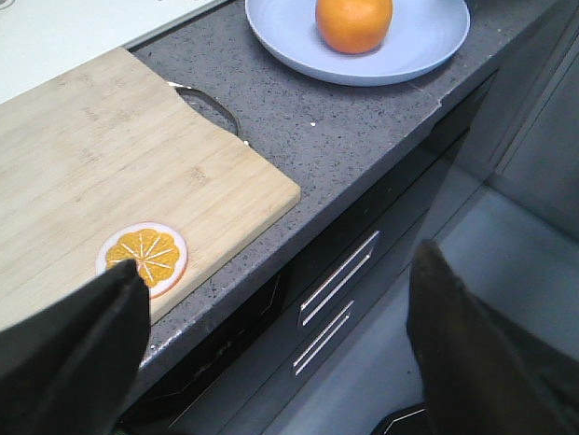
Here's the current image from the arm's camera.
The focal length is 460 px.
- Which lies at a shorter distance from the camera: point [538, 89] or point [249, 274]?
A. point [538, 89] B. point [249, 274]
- B
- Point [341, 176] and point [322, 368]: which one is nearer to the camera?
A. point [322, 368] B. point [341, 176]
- B
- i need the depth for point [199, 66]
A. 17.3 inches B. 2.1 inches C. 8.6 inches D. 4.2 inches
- A
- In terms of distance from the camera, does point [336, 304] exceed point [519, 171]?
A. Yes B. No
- B
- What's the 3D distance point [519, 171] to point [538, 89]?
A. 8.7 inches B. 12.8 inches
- B
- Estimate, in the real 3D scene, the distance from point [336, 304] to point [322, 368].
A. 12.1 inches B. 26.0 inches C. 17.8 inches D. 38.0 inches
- C
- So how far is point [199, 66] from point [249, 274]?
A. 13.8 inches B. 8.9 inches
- B
